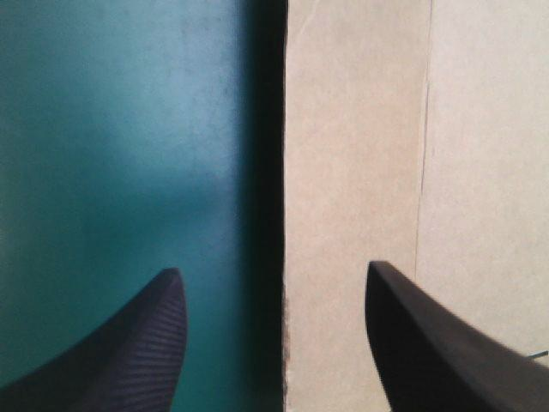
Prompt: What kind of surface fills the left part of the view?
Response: It is a plain, smooth-looking dark teal surface.

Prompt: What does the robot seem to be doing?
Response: The open gripper seems to be close to the edge of some cardboard, perhaps to grasp or move it, but the exact task isn't clear.

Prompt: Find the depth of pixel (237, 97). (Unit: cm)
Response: About 20.1 cm.

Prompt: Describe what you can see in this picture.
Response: Two dark gripper fingers reach in from the bottom of the view. A tan, cardboard-like piece with a crease running along it fills the right side, and a dark teal surface fills the left. There is a dark shadow along the edge of the tan piece.

